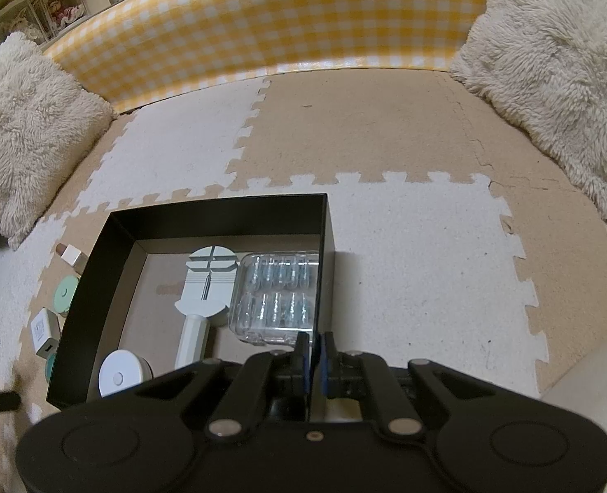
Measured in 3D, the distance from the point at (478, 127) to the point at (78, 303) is 47.2 cm.
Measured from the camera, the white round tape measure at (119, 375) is 20.2 cm away.
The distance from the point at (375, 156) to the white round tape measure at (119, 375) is 32.7 cm.
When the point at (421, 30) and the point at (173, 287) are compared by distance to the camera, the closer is the point at (173, 287).
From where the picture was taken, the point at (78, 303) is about 19.7 cm away.
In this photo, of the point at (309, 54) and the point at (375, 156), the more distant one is the point at (309, 54).
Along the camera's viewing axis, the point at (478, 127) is 32.9 cm out.
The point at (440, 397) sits 6.2 cm from the camera.
